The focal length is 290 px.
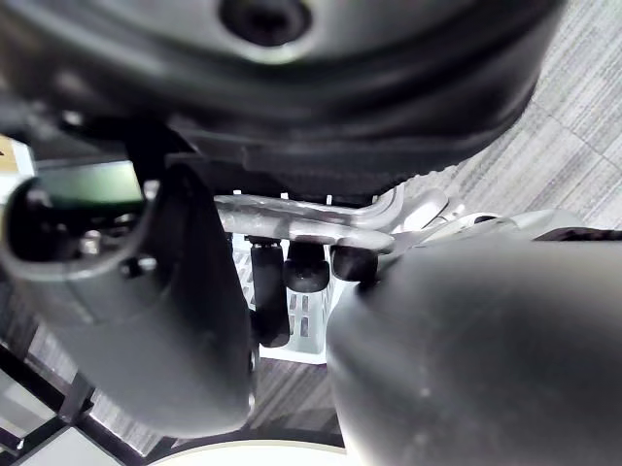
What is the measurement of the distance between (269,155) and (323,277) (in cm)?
6.7

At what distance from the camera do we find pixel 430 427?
0.201ft

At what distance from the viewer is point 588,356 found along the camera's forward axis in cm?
5.0

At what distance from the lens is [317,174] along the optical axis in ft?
0.204

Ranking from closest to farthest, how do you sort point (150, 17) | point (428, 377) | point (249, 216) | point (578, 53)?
point (150, 17), point (428, 377), point (249, 216), point (578, 53)

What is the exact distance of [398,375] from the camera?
0.073 meters

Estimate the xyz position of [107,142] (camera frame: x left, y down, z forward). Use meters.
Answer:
(0.035, -0.016, 0.049)

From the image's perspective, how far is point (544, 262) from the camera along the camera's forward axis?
0.243ft

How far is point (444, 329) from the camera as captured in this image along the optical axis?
0.238ft

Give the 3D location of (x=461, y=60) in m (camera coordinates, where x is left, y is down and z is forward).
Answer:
(-0.023, -0.028, 0.046)

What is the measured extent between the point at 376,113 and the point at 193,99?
30 mm

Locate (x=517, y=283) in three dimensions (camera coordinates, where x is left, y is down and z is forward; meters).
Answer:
(-0.049, 0.011, 0.071)

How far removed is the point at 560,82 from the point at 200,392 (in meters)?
0.759

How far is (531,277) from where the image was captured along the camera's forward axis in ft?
0.234

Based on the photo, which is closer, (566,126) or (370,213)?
(370,213)

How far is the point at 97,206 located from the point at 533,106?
73.1cm

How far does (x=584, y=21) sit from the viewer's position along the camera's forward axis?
51.9 cm

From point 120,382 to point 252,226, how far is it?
5.0cm

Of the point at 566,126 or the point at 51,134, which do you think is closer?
the point at 51,134

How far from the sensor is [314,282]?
0.113m

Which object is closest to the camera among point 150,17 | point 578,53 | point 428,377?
point 150,17

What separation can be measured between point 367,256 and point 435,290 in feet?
0.094

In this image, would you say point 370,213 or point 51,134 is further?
point 370,213
